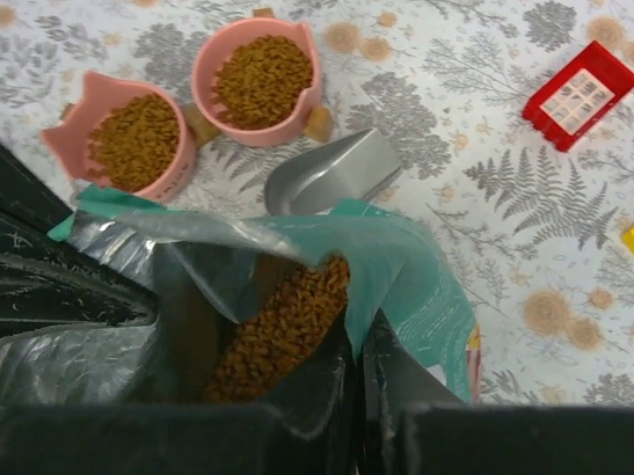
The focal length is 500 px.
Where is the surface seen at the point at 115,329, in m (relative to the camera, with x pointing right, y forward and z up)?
(-0.070, 0.180, -0.032)

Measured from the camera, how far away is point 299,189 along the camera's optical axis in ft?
1.74

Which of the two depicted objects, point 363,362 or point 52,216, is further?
point 52,216

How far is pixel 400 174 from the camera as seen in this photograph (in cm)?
52.0

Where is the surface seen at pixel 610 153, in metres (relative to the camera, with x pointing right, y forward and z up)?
(0.304, 0.493, 0.087)

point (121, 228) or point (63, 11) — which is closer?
point (121, 228)

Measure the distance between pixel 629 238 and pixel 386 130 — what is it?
0.27 meters

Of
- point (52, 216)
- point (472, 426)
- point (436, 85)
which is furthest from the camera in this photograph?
point (436, 85)

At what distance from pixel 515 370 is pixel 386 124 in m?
0.28

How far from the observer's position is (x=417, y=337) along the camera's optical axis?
178 mm

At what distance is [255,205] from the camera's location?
0.53 meters

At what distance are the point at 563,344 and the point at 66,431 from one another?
1.652 feet

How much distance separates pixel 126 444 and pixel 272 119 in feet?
1.64

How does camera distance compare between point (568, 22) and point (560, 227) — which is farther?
point (568, 22)

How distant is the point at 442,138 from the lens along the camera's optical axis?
1.712 ft

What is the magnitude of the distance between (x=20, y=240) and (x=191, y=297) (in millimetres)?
56

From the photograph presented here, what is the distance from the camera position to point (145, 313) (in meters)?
0.17

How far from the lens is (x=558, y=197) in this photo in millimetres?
491

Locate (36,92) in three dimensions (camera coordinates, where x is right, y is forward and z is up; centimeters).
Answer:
(-31.6, 60.1, 16.5)

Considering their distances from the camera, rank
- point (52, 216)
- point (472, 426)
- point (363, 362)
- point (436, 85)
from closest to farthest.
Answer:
point (472, 426)
point (363, 362)
point (52, 216)
point (436, 85)

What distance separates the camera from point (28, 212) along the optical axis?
147 millimetres

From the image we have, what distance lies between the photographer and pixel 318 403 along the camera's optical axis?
0.251ft

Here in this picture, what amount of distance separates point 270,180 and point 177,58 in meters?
0.20
